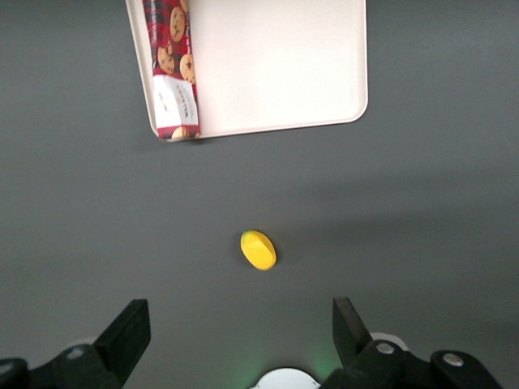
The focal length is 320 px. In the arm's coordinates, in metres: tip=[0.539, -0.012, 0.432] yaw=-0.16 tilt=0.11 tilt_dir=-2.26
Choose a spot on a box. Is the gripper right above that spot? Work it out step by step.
Box: at (173, 69)
Where the gripper would land: (266, 168)
Offset right in the image ≈ -0.139 m
Offset up in the image ≈ 0.165 m
Image right, in the arm's axes = (cos(yaw), sin(yaw)) = (cos(-0.16), sin(-0.16)) = (0.987, -0.159)
Image up, in the arm's axes = (-sin(yaw), cos(yaw)) = (0.159, 0.987)
Move = offset right × image right + offset up × image up = -0.139 × (0.987, -0.159) + 0.165 × (0.159, 0.987) = (-0.111, 0.185) m
Target = tip + move = (0.539, -0.012) + (-0.111, 0.185) = (0.428, 0.173) m
Length of the move = √((-0.111)² + 0.185²) = 0.216 m
Lined up (within 0.02 m)? 0.216 ≥ 0.02, so no
